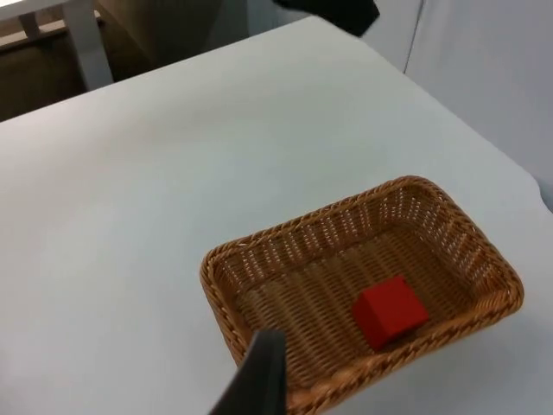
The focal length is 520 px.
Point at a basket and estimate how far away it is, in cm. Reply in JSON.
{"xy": [295, 277], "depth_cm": 58.9}
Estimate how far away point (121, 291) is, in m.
0.586
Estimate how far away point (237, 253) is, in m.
0.550
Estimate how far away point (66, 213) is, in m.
0.651
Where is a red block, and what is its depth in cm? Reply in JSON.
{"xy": [389, 309], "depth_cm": 50.9}
